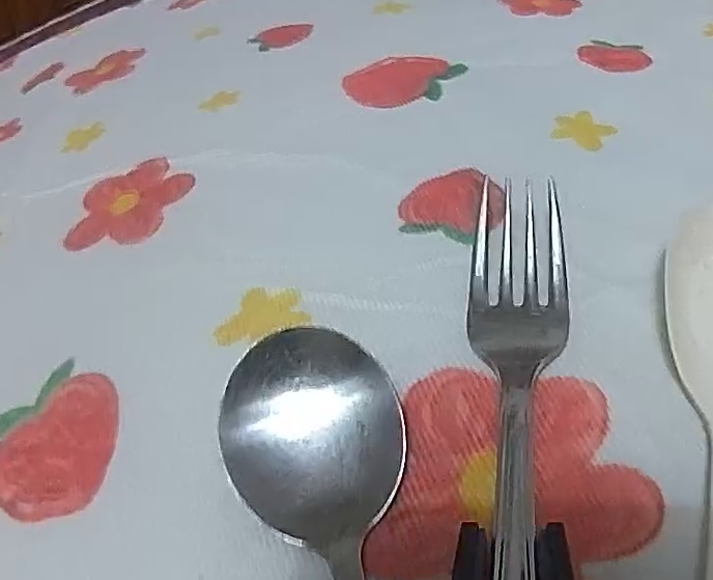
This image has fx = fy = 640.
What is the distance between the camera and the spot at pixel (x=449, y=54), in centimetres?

28.8 centimetres.

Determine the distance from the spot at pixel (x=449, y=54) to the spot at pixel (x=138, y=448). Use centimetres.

22.2 centimetres.

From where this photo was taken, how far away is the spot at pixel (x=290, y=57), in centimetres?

31.3 centimetres.

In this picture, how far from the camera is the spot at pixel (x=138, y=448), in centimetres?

16.0 centimetres.

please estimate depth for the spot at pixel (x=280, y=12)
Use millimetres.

368 millimetres.

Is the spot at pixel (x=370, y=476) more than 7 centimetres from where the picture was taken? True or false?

True.

